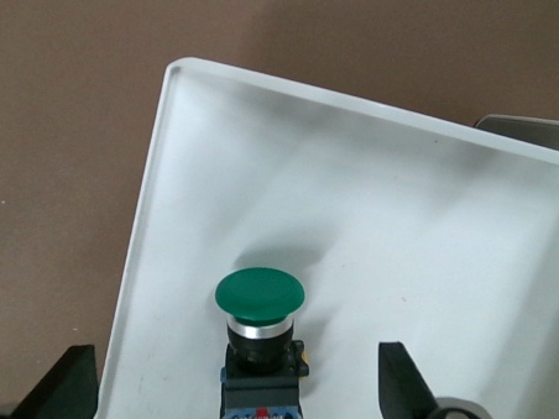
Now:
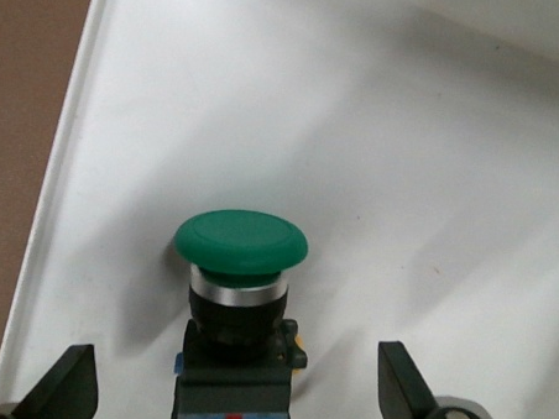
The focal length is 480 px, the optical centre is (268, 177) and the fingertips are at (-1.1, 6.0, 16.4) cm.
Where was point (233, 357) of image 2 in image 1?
[259, 370]
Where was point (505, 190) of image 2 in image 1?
[453, 240]
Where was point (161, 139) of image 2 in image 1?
[202, 221]
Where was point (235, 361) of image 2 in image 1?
[261, 372]
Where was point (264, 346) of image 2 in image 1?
[279, 362]
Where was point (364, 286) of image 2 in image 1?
[352, 313]
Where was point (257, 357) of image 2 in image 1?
[276, 369]
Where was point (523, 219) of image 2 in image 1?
[469, 259]
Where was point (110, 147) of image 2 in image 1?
[168, 229]
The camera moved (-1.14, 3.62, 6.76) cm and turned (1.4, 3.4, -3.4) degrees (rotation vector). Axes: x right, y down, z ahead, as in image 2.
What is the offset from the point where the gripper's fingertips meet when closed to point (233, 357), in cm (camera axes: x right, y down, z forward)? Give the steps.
Match in image 1: (259, 370)
Lens distortion: small
Without the rotation = (259, 370) rotated by (-1.4, -3.4, 3.4) degrees = (218, 383)
Parallax in y = 383 - 357 = 26 px
Pixels from centre = 383 - 177 = 206 px
Depth = (focal length · move down - pixels from centre · move ahead) / parallax = (480 · 3.62 - 206 · 6.76) / 26 = (1737.6 - 1392.56) / 26 = 345.04 / 26 = 13.3 cm
Right of the camera = (x - centre x) · depth / focal length = (233 - 268) · 13.3 / 480 = -1.0 cm
Down from the camera = (y - centre y) · depth / focal length = (357 - 177) · 13.3 / 480 = 5.0 cm
Offset = (right, down, depth) - fingertips = (-1.0, 5.0, 13.3) - (-1.1, 6.0, 16.4) = (0.1, -1.0, -3.1) cm
Would closing now pinch that exact spot? maybe
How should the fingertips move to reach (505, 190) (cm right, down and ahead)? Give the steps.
Match in image 1: (453, 240)
Lens distortion: small
Without the rotation = (453, 240) rotated by (-1.4, -3.4, 3.4) degrees = (417, 260)
Parallax in x = 417 - 505 = -88 px
Pixels from centre = 417 - 268 = 149 px
Depth = (focal length · move right - pixels from centre · move ahead) / parallax = (480 · (-1.14) - 149 · 6.76) / (-88) = (-547.2 - 1007.24) / (-88) = -1554.44 / (-88) = 17.7 cm
Right of the camera = (x - centre x) · depth / focal length = (505 - 268) · 17.7 / 480 = 8.7 cm
Down from the camera = (y - centre y) · depth / focal length = (190 - 177) · 17.7 / 480 = 0.5 cm
Offset = (right, down, depth) - fingertips = (8.7, 0.5, 17.7) - (-1.1, 6.0, 16.4) = (9.8, -5.5, 1.3) cm
Would closing now pinch that exact spot? no
